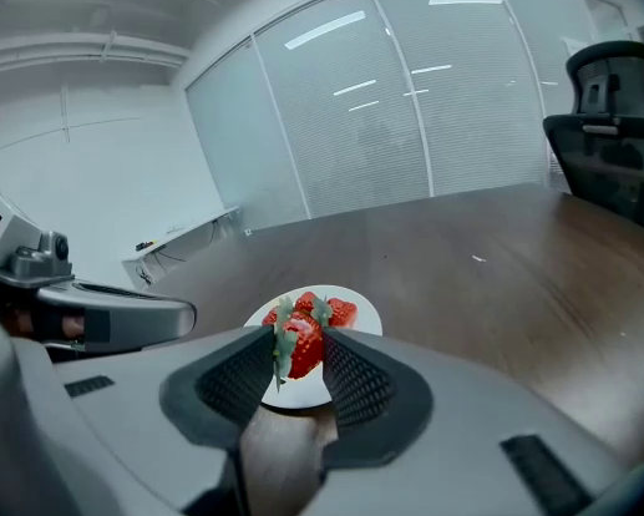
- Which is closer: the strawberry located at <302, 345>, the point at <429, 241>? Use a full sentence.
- In the comparison between the strawberry located at <302, 345> and the point at <429, 241>, the closer to the camera is the strawberry located at <302, 345>.
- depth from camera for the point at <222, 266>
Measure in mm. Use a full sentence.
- The camera sees the point at <222, 266> at a depth of 450 mm.
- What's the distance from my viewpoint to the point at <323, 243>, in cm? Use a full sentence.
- The distance from the camera to the point at <323, 243> is 41.5 cm.
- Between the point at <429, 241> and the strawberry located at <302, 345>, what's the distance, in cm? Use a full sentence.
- distance from the point at <429, 241> to the strawberry located at <302, 345> is roughly 29.3 cm
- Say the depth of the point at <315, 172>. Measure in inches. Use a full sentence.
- The camera sees the point at <315, 172> at a depth of 60.9 in.
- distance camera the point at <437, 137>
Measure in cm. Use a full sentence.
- The z-distance from the camera to the point at <437, 137> is 110.5 cm.
